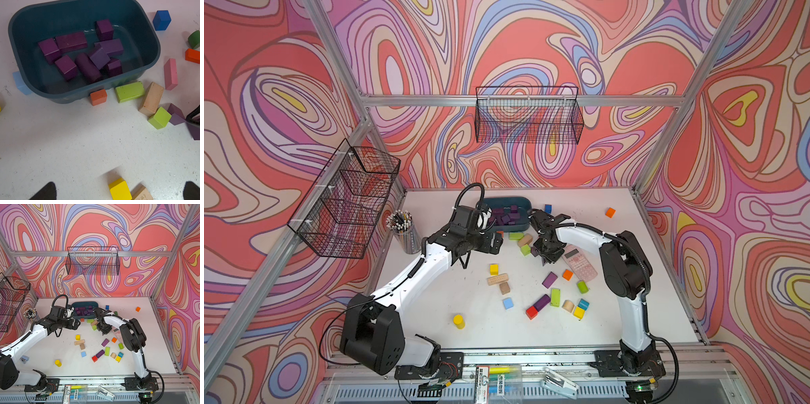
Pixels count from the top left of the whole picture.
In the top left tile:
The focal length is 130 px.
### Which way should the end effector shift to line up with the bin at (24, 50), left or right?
left

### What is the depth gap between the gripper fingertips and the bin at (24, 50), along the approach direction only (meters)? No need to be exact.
Roughly 0.19 m.

